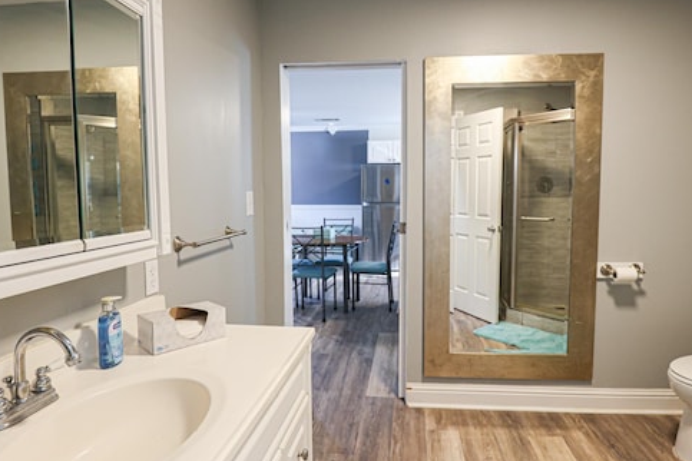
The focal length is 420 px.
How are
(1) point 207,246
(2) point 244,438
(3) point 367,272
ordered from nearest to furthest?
1. (2) point 244,438
2. (1) point 207,246
3. (3) point 367,272

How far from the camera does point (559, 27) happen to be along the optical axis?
213 cm

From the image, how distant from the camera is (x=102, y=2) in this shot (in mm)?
1091

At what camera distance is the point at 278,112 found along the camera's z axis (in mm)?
2409

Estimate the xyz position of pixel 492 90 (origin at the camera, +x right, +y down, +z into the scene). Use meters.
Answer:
(0.80, -0.76, 2.21)

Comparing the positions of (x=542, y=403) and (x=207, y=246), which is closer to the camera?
(x=207, y=246)

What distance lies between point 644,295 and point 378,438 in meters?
1.63

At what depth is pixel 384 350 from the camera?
320cm

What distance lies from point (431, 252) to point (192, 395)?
1.56 m

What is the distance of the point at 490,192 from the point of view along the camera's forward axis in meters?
2.28

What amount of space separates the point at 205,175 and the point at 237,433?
1.19m

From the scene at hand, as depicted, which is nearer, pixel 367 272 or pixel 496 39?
pixel 496 39

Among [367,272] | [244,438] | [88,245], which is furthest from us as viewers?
[367,272]

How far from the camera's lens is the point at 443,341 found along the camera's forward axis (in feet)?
7.71

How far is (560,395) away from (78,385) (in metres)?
2.31

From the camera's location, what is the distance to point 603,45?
6.93 ft

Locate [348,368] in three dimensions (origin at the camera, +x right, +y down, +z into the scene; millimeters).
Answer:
(26, 954, 2896)

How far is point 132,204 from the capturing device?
3.92 feet

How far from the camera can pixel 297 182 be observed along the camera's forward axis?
6.64 metres

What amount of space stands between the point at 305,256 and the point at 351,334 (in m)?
1.19

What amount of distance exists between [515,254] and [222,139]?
1666 millimetres

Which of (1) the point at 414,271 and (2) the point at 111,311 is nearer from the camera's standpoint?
(2) the point at 111,311

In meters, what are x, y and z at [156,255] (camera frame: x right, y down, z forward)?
(-0.54, 0.07, 1.24)
